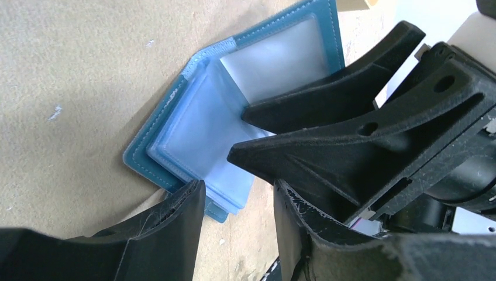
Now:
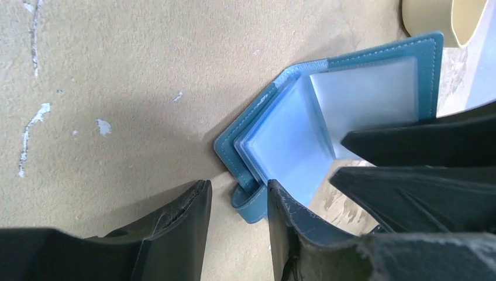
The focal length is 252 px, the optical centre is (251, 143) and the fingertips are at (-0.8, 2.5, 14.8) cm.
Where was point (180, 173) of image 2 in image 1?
[86, 198]
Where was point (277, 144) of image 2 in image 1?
[198, 141]
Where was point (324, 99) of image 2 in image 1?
[241, 80]
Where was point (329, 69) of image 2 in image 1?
[238, 48]
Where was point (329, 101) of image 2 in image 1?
[246, 82]
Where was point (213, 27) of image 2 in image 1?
[82, 21]
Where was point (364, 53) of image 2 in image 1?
[267, 22]
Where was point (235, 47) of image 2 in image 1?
[120, 41]
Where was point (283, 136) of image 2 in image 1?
[204, 131]
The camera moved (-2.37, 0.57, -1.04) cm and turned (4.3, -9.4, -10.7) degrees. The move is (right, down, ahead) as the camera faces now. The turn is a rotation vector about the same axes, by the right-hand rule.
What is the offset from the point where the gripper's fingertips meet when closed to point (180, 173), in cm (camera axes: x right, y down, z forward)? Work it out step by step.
Same point in image 1: (86, 198)
Lens distortion: small
Corrected for the turn = (86, 198) rotated by (-4.3, 9.4, 10.7) degrees = (130, 186)
Parallax in x = 130 - 180 = -50 px
Pixels from centre = 130 - 251 = -121 px
Depth = (focal length * move right - pixels from centre * move ahead) / parallax = (252 * (-2.37) - (-121) * (-1.04)) / (-50) = (-597.24 - 125.84) / (-50) = -723.08 / (-50) = 14.5 cm
Right of the camera = (x - centre x) * depth / focal length = (180 - 251) * 14.5 / 252 = -4.1 cm
Down from the camera = (y - centre y) * depth / focal length = (173 - 143) * 14.5 / 252 = 1.7 cm
From the fingertips = (right, down, depth) - fingertips = (-4.1, 1.7, 14.5) - (-0.8, 2.5, 14.8) = (-3.3, -0.8, -0.3) cm
Between the fingers? maybe
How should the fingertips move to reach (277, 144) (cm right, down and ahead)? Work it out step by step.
Same point in image 1: (198, 141)
Lens distortion: small
Corrected for the turn = (198, 141) rotated by (-4.3, 9.4, 10.7) degrees = (239, 154)
Parallax in x = 239 - 277 = -38 px
Pixels from centre = 239 - 251 = -12 px
Depth = (focal length * move right - pixels from centre * move ahead) / parallax = (252 * (-2.37) - (-12) * (-1.04)) / (-38) = (-597.24 - 12.48) / (-38) = -609.72 / (-38) = 16.0 cm
Right of the camera = (x - centre x) * depth / focal length = (277 - 251) * 16.0 / 252 = 1.7 cm
Down from the camera = (y - centre y) * depth / focal length = (144 - 143) * 16.0 / 252 = 0.1 cm
From the fingertips = (right, down, depth) - fingertips = (1.7, 0.1, 16.0) - (-0.8, 2.5, 14.8) = (2.5, -2.4, 1.2) cm
Between the fingers? no
